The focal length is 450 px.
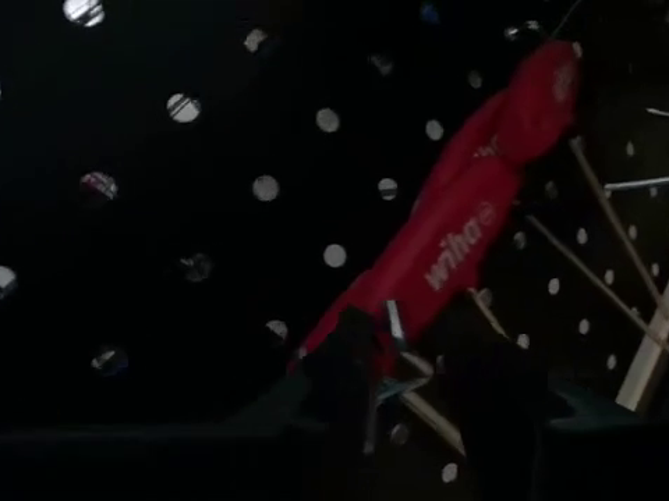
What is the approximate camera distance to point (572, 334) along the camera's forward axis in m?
0.21

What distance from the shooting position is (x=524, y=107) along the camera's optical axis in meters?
0.13

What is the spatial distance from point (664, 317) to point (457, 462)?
0.16 meters

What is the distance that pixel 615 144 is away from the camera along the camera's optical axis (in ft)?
0.72

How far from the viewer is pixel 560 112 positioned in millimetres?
139

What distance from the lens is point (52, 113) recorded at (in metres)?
0.12

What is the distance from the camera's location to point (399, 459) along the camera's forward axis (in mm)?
163

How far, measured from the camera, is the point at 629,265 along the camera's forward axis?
0.748 ft

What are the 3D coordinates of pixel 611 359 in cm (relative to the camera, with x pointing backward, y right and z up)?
(-22.2, 14.4, -5.7)

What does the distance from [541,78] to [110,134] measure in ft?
0.42

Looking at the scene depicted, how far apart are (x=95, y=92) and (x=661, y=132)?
0.902 ft

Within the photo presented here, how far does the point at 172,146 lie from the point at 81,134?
0.02 metres

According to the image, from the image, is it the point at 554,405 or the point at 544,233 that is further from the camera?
the point at 544,233

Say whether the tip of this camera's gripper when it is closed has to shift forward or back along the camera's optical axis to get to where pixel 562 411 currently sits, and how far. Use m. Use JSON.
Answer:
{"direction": "back", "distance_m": 0.050}

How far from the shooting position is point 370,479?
0.16 meters

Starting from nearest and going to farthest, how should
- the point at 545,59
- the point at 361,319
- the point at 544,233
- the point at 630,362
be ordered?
the point at 361,319
the point at 545,59
the point at 544,233
the point at 630,362

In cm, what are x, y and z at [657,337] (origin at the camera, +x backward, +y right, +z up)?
(-23.8, 18.2, -4.9)

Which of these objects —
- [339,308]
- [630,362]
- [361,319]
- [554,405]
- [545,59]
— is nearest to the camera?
[554,405]

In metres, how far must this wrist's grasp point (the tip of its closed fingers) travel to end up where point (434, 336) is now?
0.07

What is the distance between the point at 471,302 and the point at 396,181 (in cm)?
5.9

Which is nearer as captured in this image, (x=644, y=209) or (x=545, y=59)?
(x=545, y=59)

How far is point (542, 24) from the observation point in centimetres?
19.6

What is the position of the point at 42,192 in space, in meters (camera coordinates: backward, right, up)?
(-0.117, -0.072, 0.014)

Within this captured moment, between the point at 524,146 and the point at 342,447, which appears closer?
the point at 342,447

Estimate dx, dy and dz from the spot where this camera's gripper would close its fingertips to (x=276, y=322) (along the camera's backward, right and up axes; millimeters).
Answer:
(-35, -37, -2)

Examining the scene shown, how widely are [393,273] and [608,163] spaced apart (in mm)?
167

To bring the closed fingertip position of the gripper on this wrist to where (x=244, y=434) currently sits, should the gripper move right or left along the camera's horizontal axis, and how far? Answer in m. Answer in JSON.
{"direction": "left", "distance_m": 0.027}
